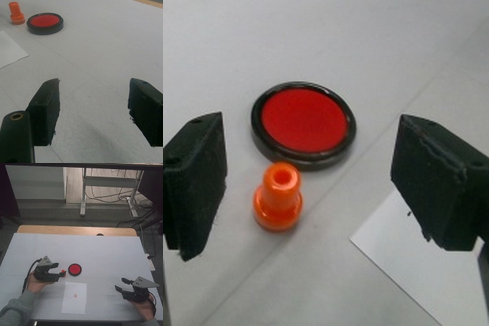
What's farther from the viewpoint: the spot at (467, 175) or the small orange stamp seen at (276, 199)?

The small orange stamp seen at (276, 199)

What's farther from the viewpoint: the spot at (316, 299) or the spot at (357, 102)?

The spot at (357, 102)

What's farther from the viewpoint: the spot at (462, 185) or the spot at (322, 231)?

The spot at (322, 231)

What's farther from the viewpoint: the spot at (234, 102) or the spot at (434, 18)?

The spot at (434, 18)

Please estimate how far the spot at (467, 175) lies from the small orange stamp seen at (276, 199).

3.3in

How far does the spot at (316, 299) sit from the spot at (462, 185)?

3.7in

